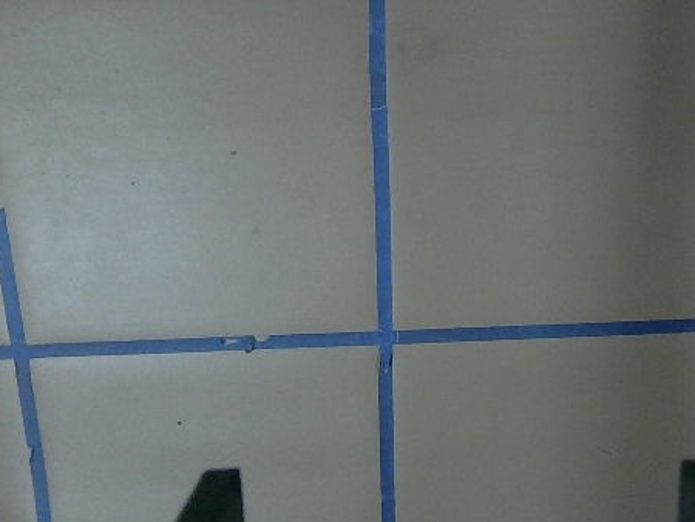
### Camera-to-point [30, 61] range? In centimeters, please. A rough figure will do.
45

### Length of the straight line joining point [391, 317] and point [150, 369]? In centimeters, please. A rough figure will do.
17

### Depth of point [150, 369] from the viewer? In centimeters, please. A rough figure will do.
51

